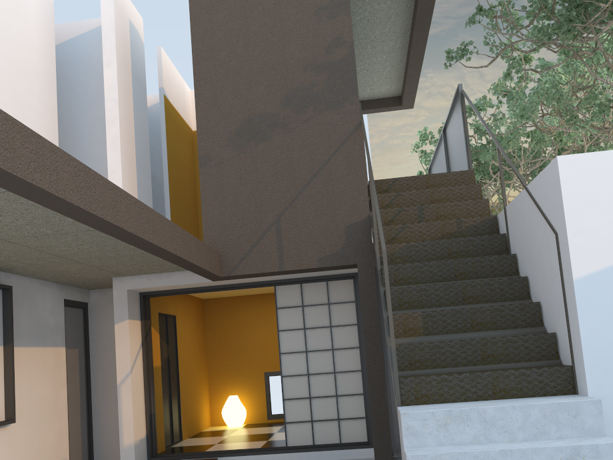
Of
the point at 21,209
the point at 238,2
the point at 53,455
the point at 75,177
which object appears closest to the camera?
the point at 75,177

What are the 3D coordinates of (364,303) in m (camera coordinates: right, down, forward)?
(0.59, 0.74, 5.87)

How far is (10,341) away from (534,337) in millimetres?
4564

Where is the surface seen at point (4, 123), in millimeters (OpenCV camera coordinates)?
(-1269, -447, 2508)

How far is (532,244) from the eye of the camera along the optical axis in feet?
14.7

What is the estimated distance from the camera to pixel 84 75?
794cm

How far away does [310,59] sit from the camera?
6443mm

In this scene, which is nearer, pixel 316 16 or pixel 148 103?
pixel 316 16

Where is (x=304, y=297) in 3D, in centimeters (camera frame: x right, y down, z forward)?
(-2, 77, 673)

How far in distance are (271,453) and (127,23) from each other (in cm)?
549

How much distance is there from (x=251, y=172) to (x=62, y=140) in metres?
3.08

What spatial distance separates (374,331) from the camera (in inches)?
229

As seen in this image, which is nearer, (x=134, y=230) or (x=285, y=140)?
(x=134, y=230)

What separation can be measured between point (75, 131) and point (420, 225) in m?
4.84

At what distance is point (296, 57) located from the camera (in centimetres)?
646

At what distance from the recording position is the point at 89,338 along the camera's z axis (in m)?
7.23

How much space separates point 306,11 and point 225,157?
180 cm

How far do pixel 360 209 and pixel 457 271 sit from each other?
4.82ft

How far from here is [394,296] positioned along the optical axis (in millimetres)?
4668

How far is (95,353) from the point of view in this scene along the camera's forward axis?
7.19 m

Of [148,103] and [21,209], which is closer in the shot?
[21,209]

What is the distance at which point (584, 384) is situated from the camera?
3581mm

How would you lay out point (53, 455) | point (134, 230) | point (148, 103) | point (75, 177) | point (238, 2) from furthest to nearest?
point (148, 103), point (238, 2), point (53, 455), point (134, 230), point (75, 177)
